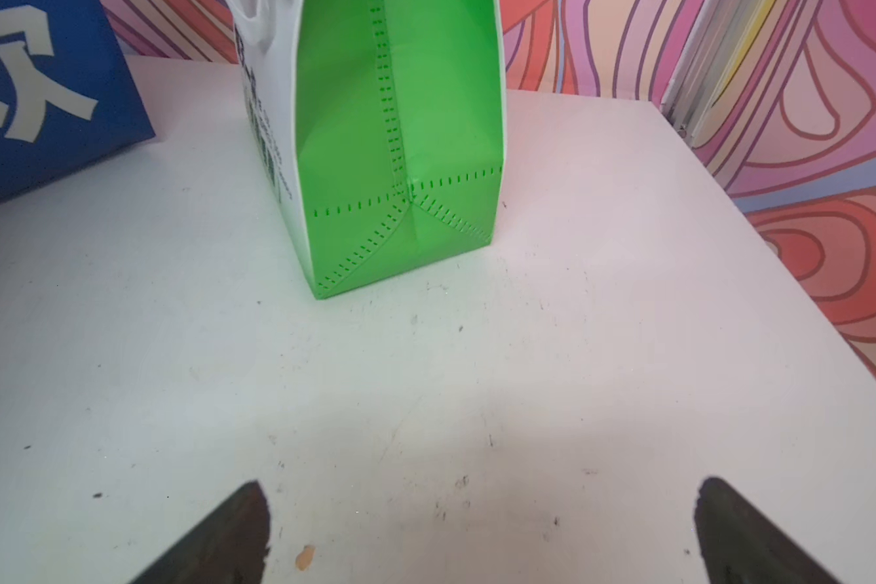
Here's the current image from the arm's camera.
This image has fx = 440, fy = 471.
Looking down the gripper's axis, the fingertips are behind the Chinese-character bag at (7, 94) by 17.8 cm.
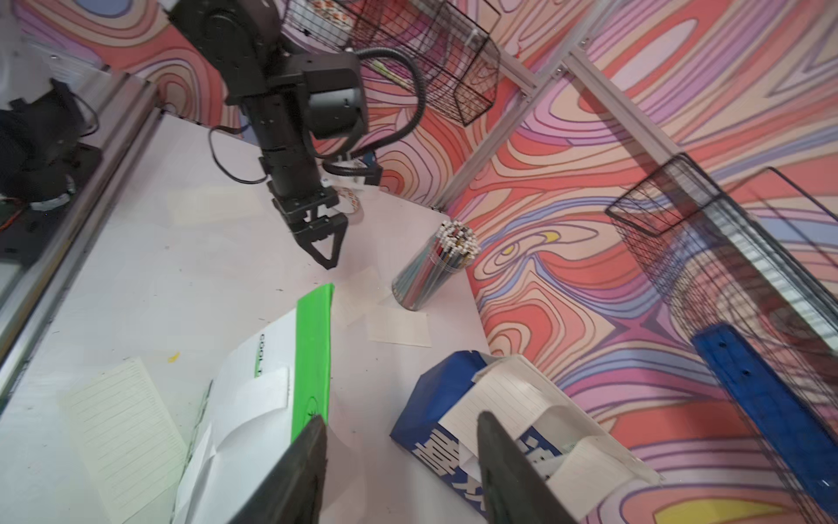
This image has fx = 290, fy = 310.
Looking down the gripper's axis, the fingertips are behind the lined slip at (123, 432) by 13.8 cm.
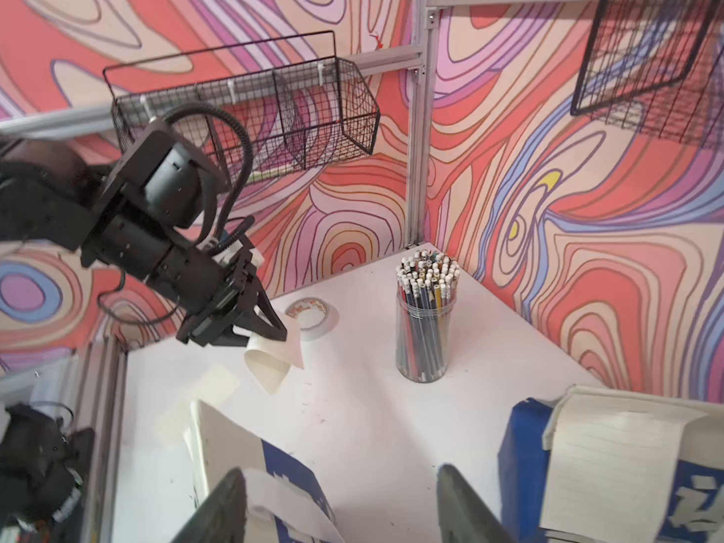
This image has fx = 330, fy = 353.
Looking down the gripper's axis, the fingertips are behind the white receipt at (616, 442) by 10.4 cm.
